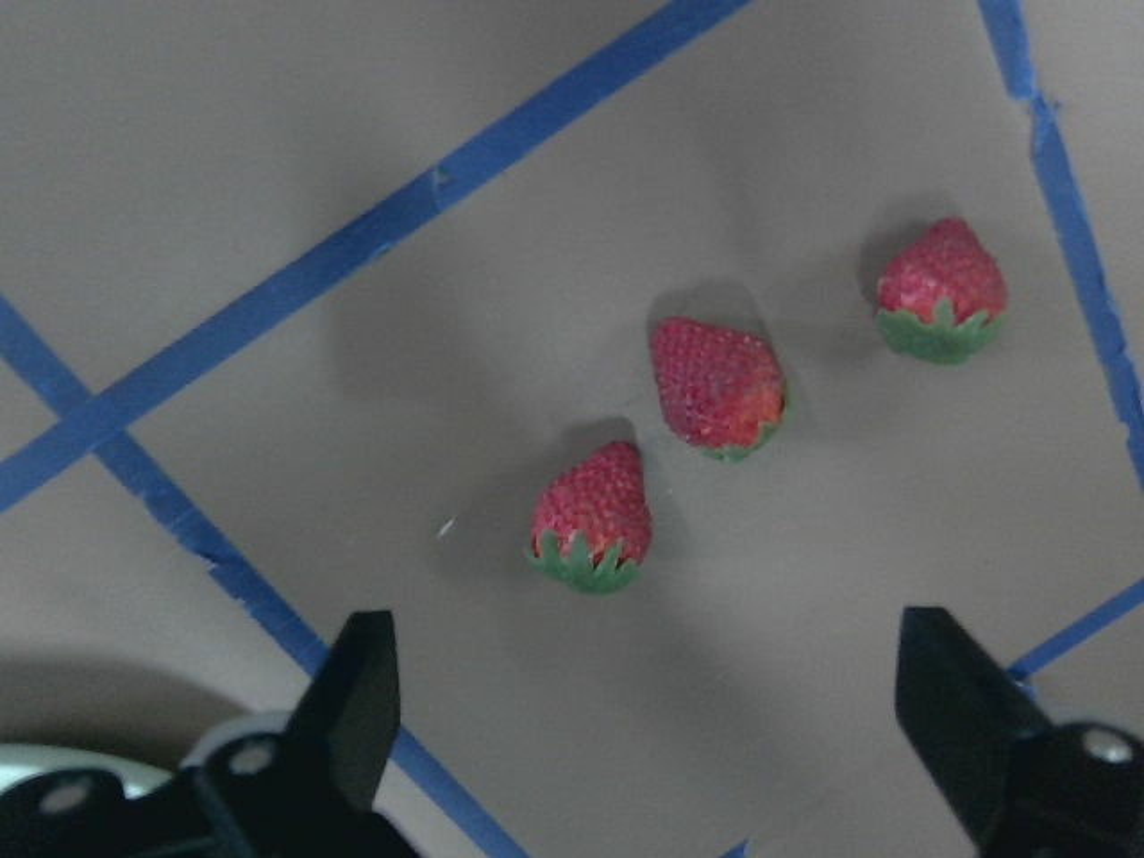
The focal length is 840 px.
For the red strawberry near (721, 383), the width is 3.2 cm.
